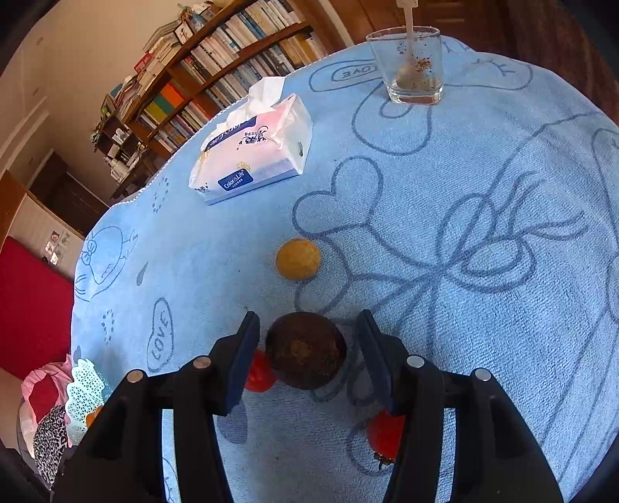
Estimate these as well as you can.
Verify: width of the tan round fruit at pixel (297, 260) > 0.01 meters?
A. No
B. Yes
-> B
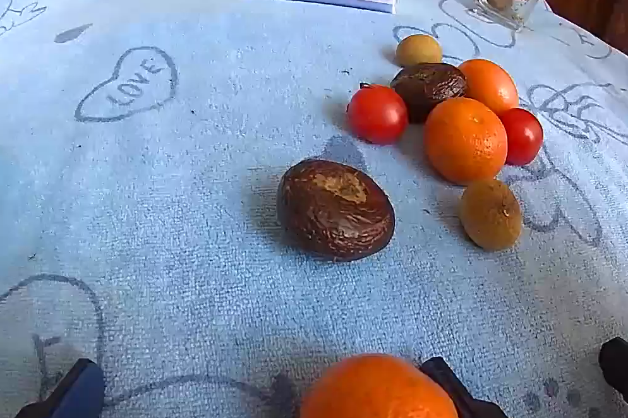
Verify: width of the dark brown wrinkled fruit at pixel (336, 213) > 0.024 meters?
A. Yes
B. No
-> A
